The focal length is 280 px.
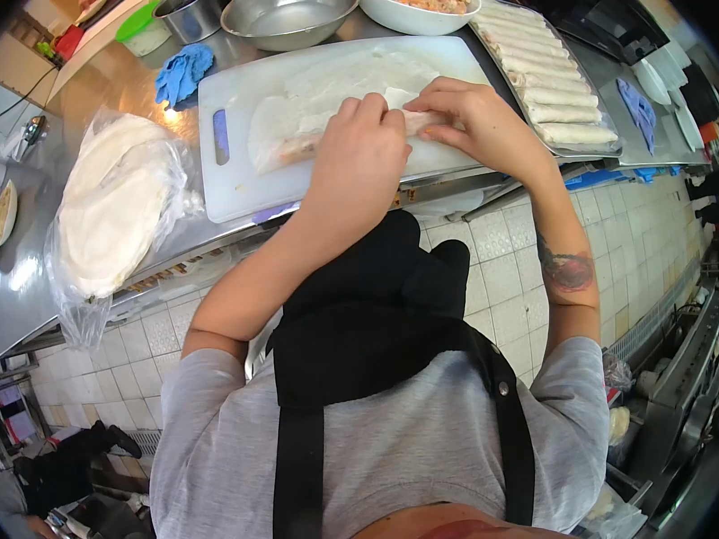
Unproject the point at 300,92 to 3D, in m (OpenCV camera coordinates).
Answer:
(-0.064, -0.198, 0.259)

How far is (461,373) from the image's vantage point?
0.22 m

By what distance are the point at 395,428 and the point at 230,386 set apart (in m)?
0.15

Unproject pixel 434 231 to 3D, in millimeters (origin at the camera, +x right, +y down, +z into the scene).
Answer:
(318, -163, 1138)

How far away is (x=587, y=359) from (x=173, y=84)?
0.57 m

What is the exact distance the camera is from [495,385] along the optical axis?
0.692 ft

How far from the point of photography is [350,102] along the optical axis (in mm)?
202

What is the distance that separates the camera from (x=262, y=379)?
0.662ft

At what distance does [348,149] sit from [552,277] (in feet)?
0.89

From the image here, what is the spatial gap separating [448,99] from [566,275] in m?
0.23

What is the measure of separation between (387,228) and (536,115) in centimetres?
40.5

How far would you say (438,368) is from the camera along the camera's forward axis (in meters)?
0.22

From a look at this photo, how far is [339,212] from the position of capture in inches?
7.96

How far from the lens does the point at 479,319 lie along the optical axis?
1.18 m

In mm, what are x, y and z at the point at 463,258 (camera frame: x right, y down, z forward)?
(276, -32, 701)

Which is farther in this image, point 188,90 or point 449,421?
point 188,90

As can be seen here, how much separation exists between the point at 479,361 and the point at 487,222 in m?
1.09

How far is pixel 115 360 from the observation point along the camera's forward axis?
1127 millimetres

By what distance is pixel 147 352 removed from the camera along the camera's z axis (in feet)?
3.45
